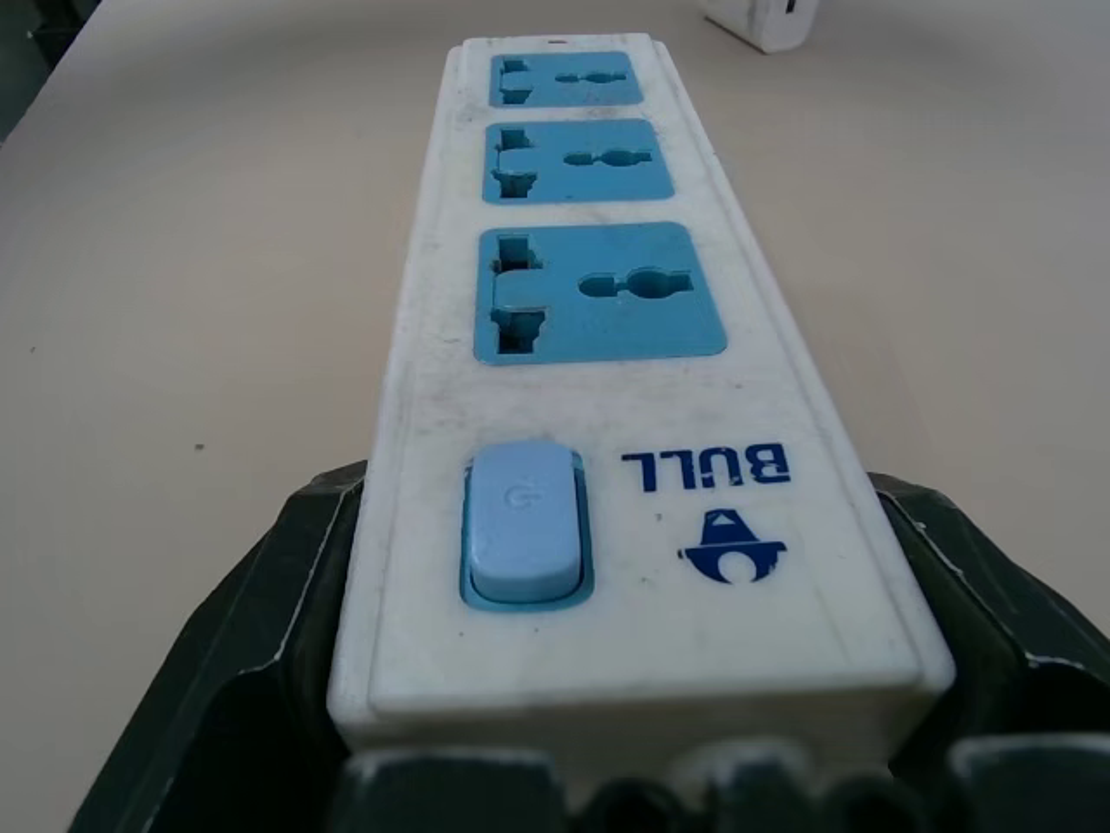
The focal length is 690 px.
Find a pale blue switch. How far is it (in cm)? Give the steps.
Pixel: (522, 504)
Edge pixels: (467, 522), (578, 522)
Span in the image = 578 - 467 = 111 px
Physical span ≈ 1.1 cm
Depth = focal length · physical span / span in the image = 690 · 1.1 / 111 = 6.8 cm
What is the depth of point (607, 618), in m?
0.062
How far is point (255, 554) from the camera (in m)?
0.067
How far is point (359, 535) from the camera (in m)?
0.068
